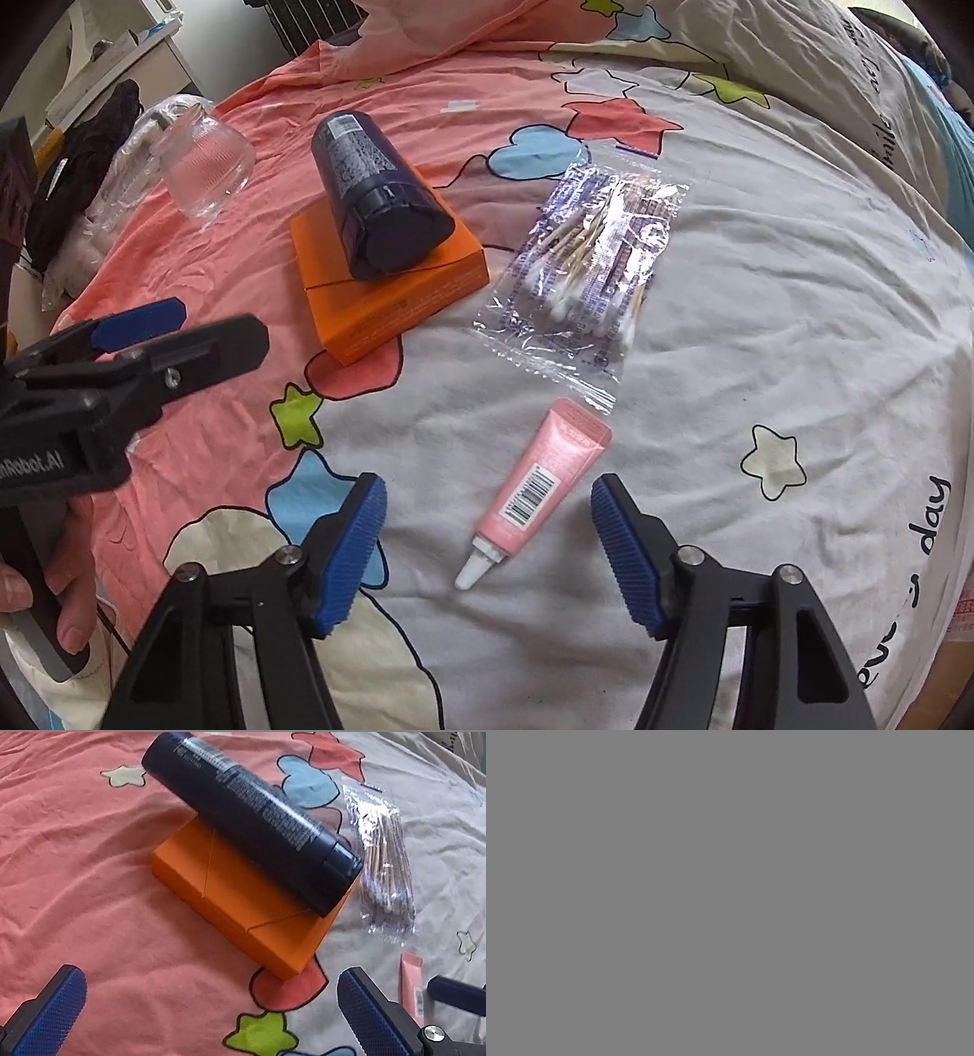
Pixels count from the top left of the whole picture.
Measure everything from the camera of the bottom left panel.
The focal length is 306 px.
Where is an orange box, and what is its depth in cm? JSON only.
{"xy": [237, 909], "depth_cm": 15.2}
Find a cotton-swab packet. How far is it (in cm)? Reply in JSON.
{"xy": [384, 859], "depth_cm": 20.1}
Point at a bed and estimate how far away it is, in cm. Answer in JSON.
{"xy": [24, 849], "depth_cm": 16.7}
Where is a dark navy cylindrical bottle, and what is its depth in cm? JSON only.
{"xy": [252, 821], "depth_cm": 14.7}
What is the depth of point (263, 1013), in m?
0.150
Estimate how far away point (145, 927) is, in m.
0.159
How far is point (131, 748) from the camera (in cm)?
21.7
